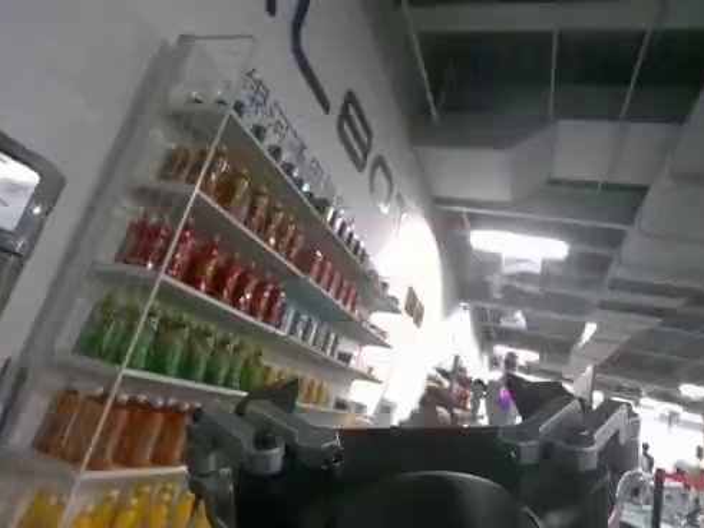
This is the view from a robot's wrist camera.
| depth diff the spot at (532, 326) - the spot at (165, 459) (m) | 5.80 |
| depth diff the spot at (557, 26) - the spot at (122, 92) (m) | 1.75 |
| foreground pick, the spot at (227, 236) vs the spot at (364, 71) | spot at (227, 236) |
